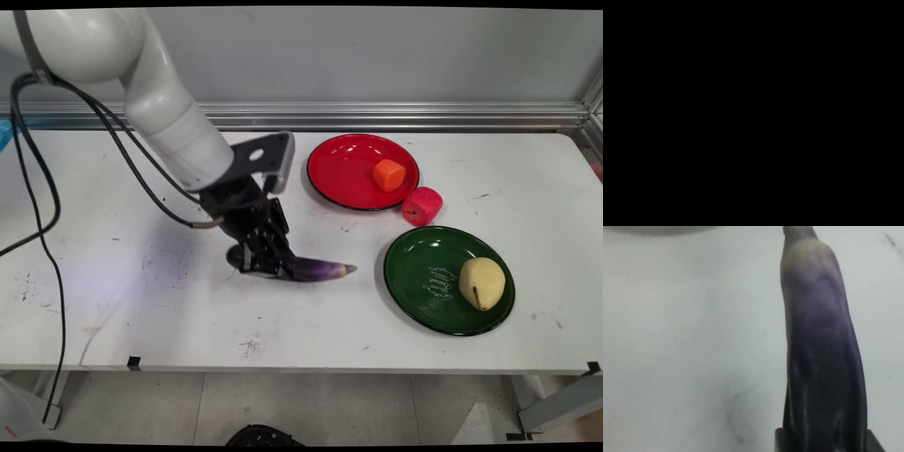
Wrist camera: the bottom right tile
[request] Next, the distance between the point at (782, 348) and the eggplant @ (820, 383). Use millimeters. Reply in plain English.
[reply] The Euclidean distance from the point at (782, 348) to the eggplant @ (820, 383) measures 163 millimeters.
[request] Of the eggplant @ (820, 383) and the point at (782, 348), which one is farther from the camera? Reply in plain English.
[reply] Between the point at (782, 348) and the eggplant @ (820, 383), the more distant from the lens is the point at (782, 348).
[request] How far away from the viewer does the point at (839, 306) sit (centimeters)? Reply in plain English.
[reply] Measured from the camera, the point at (839, 306) is 15.5 centimeters away.
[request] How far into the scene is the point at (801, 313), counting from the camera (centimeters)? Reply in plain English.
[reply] Looking through the camera, the point at (801, 313) is about 15.6 centimeters away.
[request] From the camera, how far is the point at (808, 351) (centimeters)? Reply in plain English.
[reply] The camera sees the point at (808, 351) at a depth of 15.4 centimeters.
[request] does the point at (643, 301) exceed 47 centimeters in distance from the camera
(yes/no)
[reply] no
